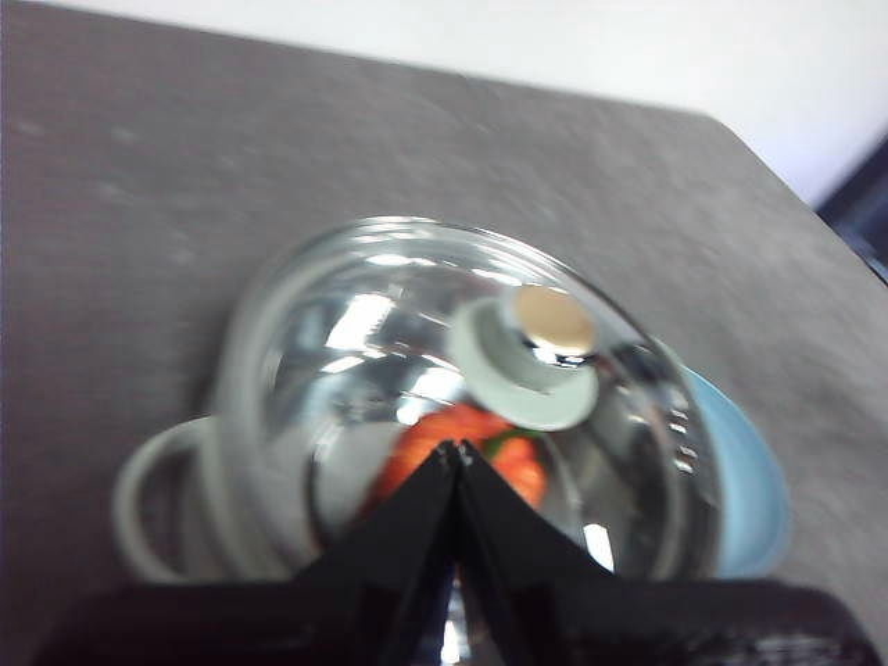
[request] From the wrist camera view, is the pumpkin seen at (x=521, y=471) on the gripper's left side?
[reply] no
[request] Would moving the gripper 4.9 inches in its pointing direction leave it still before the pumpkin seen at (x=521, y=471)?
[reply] yes
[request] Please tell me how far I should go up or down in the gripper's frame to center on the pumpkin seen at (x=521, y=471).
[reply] 4.0 inches down
